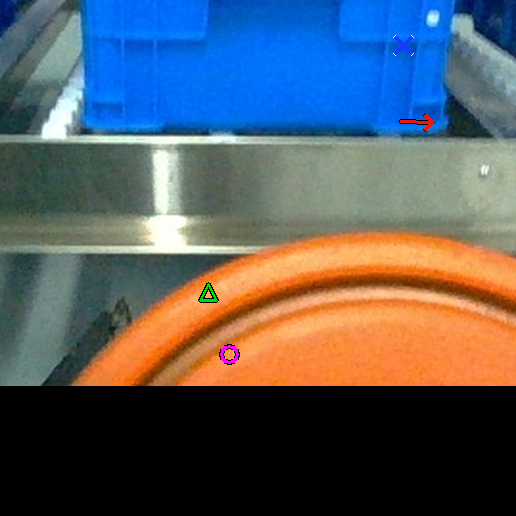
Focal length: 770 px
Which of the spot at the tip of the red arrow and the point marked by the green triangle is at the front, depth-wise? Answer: the point marked by the green triangle
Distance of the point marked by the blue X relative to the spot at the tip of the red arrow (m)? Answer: 0.075 m
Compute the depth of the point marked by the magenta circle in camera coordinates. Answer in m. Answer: 0.084 m
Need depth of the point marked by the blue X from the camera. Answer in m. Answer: 0.636 m
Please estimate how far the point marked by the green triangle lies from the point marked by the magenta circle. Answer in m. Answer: 0.008 m
